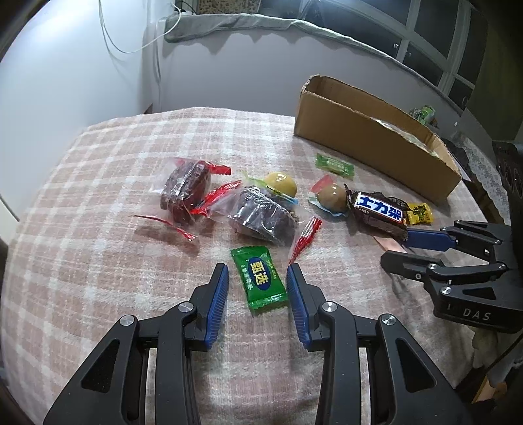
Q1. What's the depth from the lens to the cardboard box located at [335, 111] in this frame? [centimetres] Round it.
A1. 19 cm

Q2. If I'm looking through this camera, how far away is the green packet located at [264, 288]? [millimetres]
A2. 118 mm

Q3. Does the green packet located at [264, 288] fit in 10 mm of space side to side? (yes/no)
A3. no

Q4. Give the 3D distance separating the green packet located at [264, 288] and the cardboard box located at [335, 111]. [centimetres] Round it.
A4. 20 cm

